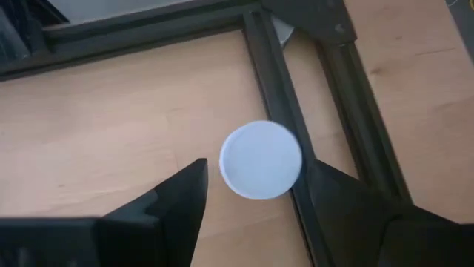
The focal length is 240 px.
The z-distance from the camera to the black table frame rail is 6.6 inches.
Measured across, the white cap comes to 1.4 inches.
The white cap is at a depth of 4.1 inches.
